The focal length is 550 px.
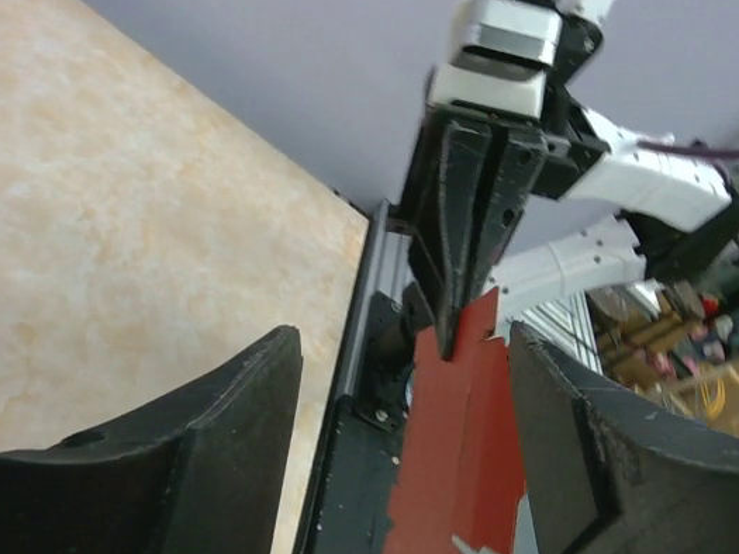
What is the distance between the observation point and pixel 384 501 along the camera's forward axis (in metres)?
0.573

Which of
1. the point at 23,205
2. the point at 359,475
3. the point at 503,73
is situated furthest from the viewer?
the point at 359,475

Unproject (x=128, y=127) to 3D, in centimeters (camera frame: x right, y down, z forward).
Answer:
(-27.1, -16.9, 62.8)

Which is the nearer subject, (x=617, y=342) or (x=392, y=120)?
(x=392, y=120)

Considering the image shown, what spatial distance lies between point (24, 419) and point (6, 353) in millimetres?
53

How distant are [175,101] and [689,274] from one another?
0.639 m

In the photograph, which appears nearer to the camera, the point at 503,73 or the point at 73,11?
the point at 503,73

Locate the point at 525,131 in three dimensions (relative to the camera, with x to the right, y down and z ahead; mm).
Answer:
(80, -75, 276)

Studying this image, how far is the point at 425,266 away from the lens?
0.325 m

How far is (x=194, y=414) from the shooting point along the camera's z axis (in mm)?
88

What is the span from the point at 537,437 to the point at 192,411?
6.8 centimetres

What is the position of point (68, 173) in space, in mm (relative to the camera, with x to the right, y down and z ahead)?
(-292, -101, 543)

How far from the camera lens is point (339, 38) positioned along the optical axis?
0.735m

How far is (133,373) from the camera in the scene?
480 mm

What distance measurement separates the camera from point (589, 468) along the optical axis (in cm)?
8.0

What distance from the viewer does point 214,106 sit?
0.752m

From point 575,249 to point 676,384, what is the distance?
121.91 inches

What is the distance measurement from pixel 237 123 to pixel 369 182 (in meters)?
0.228

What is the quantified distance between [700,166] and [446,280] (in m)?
0.347

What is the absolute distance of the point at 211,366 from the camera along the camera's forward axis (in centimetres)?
53.5

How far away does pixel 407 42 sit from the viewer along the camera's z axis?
0.726 meters

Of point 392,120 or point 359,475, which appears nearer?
point 359,475

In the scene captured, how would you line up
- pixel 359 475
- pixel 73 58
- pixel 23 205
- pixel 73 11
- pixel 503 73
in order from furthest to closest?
1. pixel 73 11
2. pixel 73 58
3. pixel 359 475
4. pixel 23 205
5. pixel 503 73
